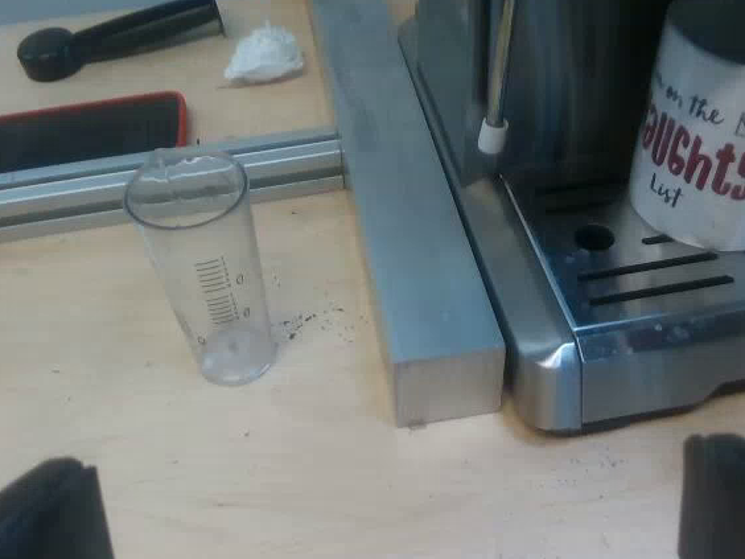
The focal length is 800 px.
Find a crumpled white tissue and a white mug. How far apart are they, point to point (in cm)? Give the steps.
Crumpled white tissue: at (263, 52), depth ≈ 57.3 cm
White mug: at (715, 148), depth ≈ 32.9 cm
Gap in the image plane ≈ 24.7 cm
Depth gap = 57.3 − 32.9 = 24.4 cm
Distance = √(gap in the image plane² + depth gap²) = √(24.7² + 24.4²) = 34.7 cm
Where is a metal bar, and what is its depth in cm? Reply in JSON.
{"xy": [395, 208], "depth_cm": 41.4}
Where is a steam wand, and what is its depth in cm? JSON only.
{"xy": [498, 75], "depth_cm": 37.0}
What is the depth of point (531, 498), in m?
0.350
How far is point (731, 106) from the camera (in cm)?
31.4
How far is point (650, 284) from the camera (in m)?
0.356
